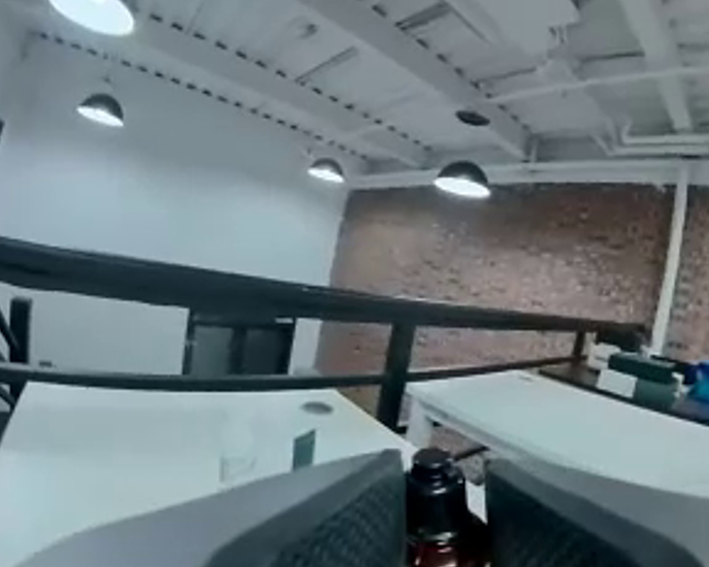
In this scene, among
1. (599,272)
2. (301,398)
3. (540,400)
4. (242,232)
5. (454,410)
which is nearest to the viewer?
(301,398)

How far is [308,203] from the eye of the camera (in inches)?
254.77

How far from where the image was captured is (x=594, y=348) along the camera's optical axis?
156.7 cm

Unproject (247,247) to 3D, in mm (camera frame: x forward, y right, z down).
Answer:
(5975, -1709, -556)

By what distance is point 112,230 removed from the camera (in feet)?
15.85

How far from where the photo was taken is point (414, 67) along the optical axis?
2.89 metres

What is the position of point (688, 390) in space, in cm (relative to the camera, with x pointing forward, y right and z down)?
(124.9, 148.5, 52.4)

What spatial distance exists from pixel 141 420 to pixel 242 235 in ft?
18.41

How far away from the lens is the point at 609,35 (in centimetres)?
196.3

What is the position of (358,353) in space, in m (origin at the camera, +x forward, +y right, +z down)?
(6.080, 0.045, 1.143)

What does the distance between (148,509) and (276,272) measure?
607.4cm

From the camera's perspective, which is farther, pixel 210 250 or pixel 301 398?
pixel 210 250

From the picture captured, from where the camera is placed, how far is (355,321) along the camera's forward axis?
3.209 feet

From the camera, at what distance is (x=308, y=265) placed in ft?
21.76

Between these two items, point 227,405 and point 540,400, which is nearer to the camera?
point 227,405

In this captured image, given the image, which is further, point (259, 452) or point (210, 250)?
point (210, 250)

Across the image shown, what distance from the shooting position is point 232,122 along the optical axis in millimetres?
5540

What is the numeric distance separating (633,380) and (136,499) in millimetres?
1508

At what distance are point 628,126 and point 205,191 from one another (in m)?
5.51

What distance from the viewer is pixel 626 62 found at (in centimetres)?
214.4

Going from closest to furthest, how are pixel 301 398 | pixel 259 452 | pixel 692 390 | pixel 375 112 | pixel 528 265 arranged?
pixel 259 452 < pixel 301 398 < pixel 692 390 < pixel 528 265 < pixel 375 112

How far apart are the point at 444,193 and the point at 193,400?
5.11 meters

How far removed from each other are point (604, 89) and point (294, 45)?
3.04 metres
